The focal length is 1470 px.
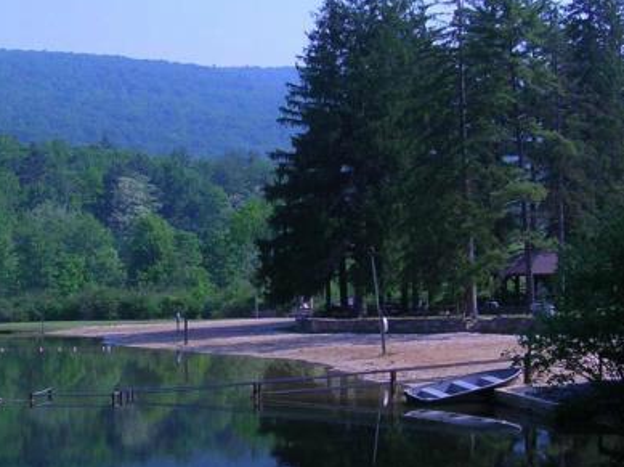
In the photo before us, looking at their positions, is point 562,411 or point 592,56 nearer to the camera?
point 562,411

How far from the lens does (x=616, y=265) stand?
2926cm

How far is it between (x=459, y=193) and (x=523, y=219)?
5031mm

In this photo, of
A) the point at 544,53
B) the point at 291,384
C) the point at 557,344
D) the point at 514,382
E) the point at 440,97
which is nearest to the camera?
the point at 557,344

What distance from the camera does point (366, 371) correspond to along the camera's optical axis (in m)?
42.8

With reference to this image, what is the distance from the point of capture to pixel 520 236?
54.2 meters

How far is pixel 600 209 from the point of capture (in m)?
58.5

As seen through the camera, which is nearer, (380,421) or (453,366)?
(380,421)

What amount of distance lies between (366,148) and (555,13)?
1326 centimetres

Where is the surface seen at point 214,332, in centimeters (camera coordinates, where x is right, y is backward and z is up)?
(-450, -6771, -457)

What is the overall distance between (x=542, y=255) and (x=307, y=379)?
18.0m

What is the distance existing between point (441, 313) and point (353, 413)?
22927 millimetres

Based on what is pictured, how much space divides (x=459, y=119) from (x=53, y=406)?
20852 mm

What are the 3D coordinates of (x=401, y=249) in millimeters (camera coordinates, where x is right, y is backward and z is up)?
(3486, -58119, -649)

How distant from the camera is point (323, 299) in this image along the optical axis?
7719cm

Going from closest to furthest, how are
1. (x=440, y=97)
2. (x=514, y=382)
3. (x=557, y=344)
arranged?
(x=557, y=344), (x=514, y=382), (x=440, y=97)

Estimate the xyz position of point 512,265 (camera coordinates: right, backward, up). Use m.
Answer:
(7.88, -59.03, -1.30)

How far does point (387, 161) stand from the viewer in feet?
190

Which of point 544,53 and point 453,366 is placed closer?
point 453,366

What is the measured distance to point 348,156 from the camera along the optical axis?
58836 mm

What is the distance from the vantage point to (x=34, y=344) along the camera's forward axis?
229 feet

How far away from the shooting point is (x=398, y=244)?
58220mm

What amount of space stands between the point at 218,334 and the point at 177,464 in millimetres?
38152
